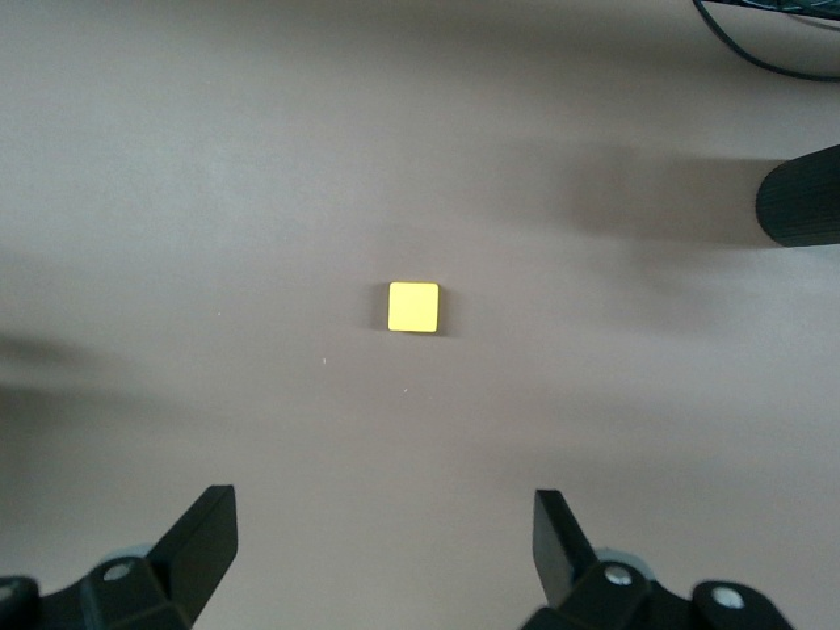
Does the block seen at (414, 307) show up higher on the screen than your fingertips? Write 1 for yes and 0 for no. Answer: 1
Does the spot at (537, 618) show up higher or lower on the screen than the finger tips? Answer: lower
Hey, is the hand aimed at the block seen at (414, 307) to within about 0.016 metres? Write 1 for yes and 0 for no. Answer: 0
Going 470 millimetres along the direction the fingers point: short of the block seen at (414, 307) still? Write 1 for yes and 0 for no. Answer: 0
